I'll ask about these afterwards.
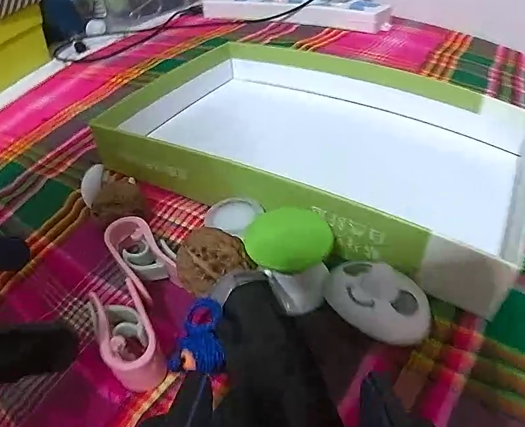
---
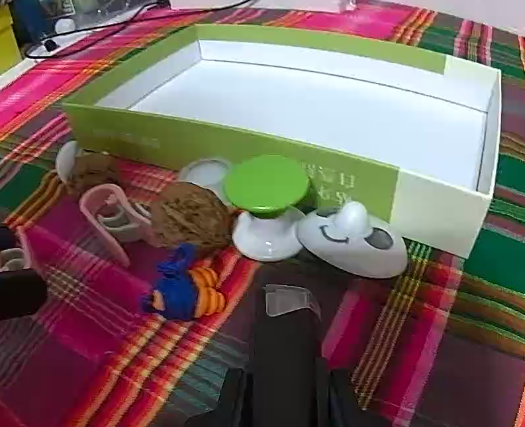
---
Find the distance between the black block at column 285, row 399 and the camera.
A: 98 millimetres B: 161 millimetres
A
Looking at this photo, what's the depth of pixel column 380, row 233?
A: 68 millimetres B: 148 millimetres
B
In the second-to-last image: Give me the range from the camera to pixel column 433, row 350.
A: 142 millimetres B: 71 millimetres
A
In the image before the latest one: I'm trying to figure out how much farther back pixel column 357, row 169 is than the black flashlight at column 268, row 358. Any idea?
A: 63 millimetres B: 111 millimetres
B
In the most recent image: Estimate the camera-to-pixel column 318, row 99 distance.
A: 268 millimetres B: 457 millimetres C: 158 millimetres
A
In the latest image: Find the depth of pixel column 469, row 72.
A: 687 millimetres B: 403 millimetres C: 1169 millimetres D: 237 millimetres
D
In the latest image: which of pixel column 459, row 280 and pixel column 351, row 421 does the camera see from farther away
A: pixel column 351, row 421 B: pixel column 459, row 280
B
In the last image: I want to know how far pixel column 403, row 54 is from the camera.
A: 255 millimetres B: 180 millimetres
A
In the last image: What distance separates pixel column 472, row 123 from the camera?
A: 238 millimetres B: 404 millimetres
A
